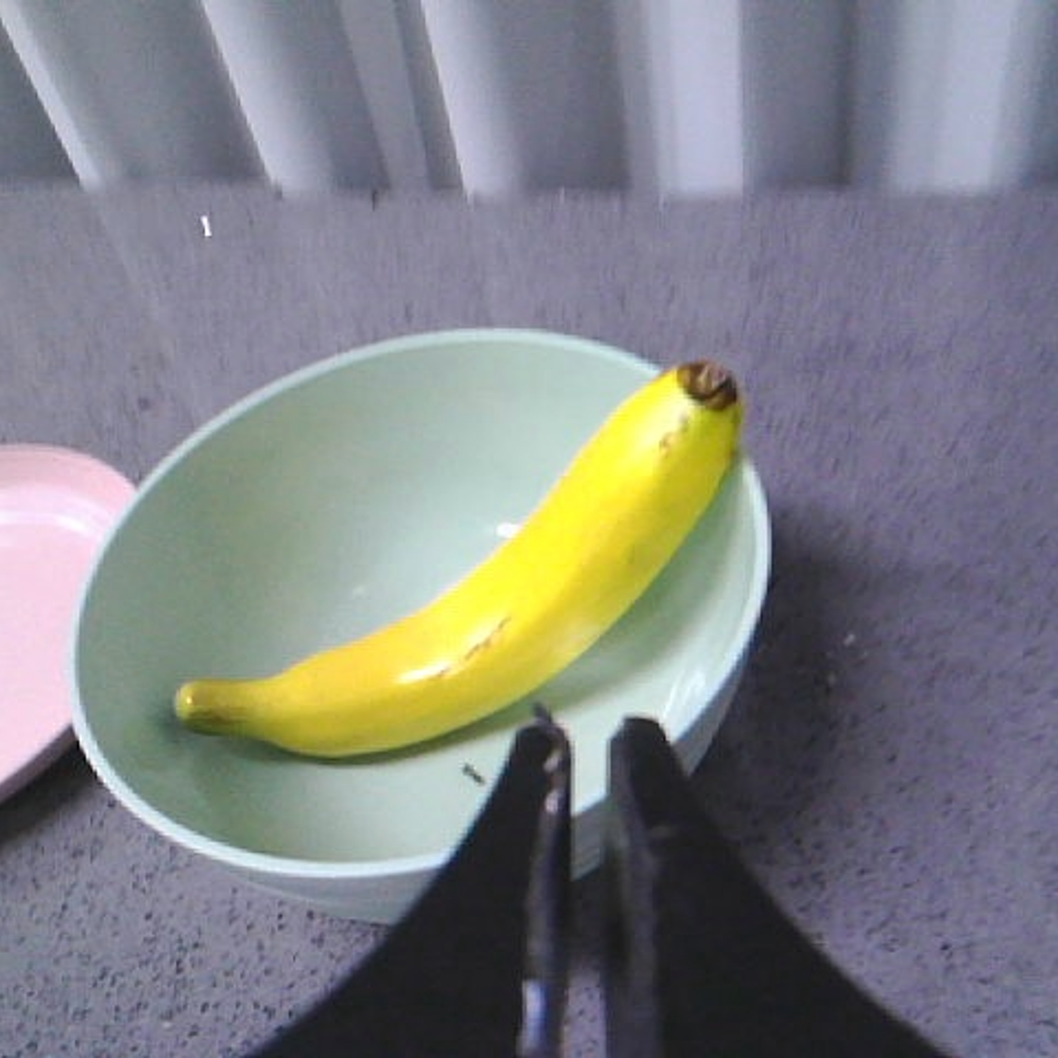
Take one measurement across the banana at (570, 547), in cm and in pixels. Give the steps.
Actual span ~ 16.7 cm
Edge pixels: (274, 742), (739, 438)
Apparent span = sqrt((739 - 274)**2 + (742 - 438)**2) = 556 px
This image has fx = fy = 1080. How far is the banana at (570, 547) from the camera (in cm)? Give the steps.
Depth = focal length * actual span / apparent span = 1080 * 16.7 / 556 = 32.4 cm
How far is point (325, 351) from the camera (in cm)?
53.8
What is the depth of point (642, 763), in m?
0.10
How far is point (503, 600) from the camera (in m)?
0.33
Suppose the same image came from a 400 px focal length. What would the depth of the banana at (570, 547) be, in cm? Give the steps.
Depth = focal length * actual span / apparent span = 400 * 16.7 / 556 = 12.0 cm
